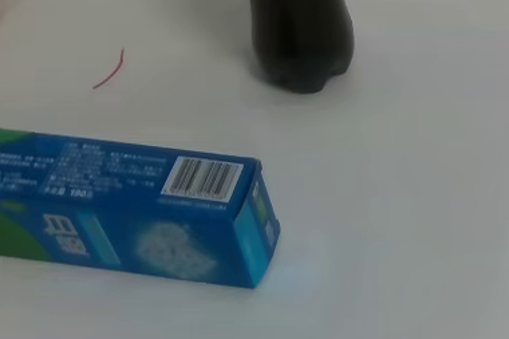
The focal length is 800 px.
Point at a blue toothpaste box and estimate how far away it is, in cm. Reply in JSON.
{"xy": [98, 208], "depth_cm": 39.6}
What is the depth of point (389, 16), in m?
0.555
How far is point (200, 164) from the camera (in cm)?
40.5
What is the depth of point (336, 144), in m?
0.487
